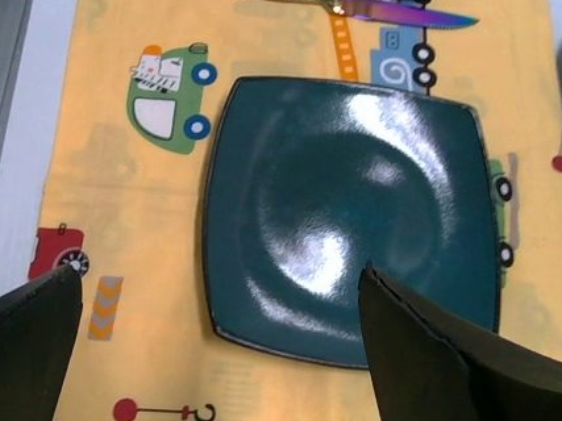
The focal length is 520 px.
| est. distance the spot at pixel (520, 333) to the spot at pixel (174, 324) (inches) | 8.6 |
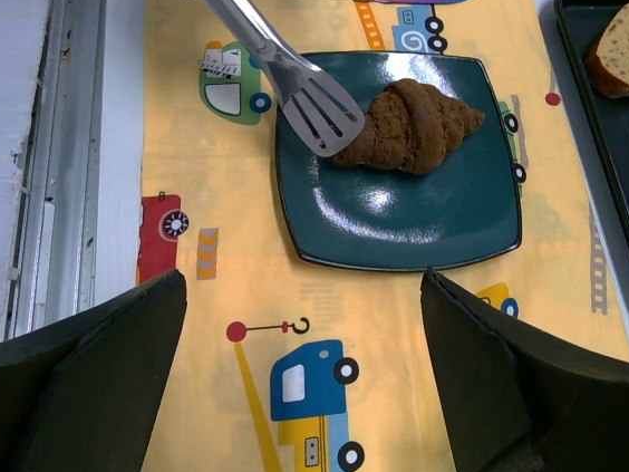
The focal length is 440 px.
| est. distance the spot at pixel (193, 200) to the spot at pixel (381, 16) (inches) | 9.5 |
